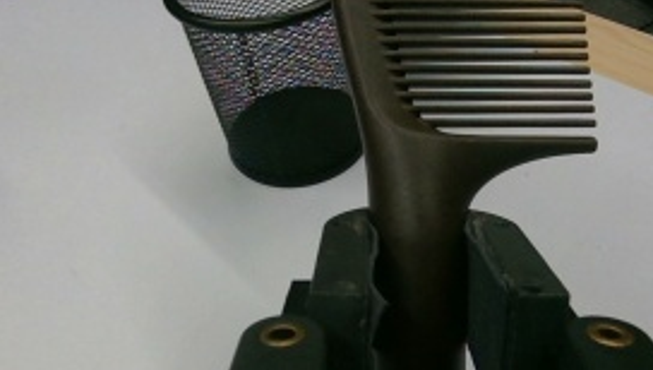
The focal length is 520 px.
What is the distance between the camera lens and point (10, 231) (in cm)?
29.4

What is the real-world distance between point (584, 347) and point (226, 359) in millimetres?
184

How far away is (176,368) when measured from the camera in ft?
0.728

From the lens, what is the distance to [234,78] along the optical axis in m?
0.240

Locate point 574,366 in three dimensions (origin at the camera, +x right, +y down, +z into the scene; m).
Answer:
(0.031, 0.023, 0.062)

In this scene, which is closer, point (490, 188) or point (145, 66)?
point (490, 188)

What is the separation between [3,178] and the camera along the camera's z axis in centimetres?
32.6

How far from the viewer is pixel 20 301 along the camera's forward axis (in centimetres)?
26.0

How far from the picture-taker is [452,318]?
0.299ft

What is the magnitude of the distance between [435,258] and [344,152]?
191 mm

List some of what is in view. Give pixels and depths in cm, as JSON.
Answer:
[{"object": "comb", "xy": [430, 176], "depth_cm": 9.3}]

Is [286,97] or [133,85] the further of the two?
[133,85]

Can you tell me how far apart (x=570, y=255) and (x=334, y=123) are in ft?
0.425

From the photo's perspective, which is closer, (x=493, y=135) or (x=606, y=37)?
(x=493, y=135)

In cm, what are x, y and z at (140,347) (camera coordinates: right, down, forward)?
(-8.1, 7.1, 23.2)

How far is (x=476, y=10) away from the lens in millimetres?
99

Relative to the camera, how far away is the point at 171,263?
0.262 metres
